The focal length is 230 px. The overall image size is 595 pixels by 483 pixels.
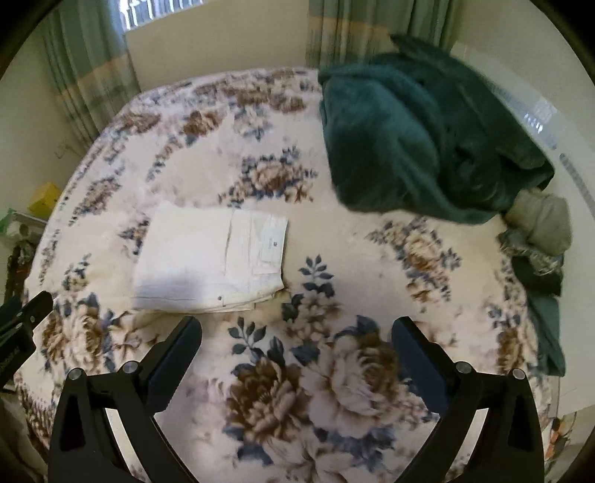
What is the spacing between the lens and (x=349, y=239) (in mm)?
384

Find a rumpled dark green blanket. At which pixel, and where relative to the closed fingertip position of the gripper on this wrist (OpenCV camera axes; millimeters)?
[420, 141], offset (209, -224, 186)

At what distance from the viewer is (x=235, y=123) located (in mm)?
541

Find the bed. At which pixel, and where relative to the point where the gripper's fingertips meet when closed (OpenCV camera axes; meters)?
(334, 260), offset (0.060, -0.022, 0.236)

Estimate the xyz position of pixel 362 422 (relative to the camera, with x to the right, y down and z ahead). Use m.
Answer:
(0.091, 0.240, 0.241)

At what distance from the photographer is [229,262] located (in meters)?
0.349

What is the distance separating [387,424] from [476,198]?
0.438 meters

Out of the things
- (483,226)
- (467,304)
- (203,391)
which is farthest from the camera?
(483,226)

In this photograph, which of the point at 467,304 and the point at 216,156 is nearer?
the point at 467,304

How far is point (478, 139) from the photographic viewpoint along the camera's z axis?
1.031 feet

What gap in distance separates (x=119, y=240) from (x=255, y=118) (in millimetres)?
471

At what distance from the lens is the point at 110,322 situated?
0.281 m

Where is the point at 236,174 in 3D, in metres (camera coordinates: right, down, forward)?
(-0.125, -0.160, 0.443)

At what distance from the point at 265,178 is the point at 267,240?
0.145 metres

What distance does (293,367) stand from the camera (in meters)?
0.282

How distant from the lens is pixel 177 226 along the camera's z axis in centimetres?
37.8

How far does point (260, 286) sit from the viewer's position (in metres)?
0.332

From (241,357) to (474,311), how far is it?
1.358ft

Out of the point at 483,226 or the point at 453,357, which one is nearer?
the point at 453,357
